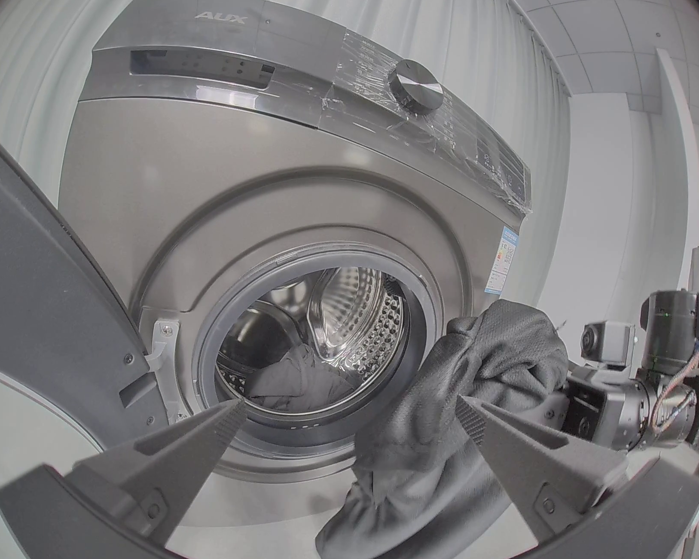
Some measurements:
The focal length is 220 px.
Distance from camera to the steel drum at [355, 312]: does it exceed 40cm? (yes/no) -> yes
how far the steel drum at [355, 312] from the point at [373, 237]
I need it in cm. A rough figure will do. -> approximately 39cm
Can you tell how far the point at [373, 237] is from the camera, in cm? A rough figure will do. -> approximately 23cm
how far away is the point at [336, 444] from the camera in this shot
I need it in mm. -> approximately 311mm
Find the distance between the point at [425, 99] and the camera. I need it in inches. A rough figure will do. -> approximately 7in
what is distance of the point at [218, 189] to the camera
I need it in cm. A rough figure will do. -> approximately 15cm
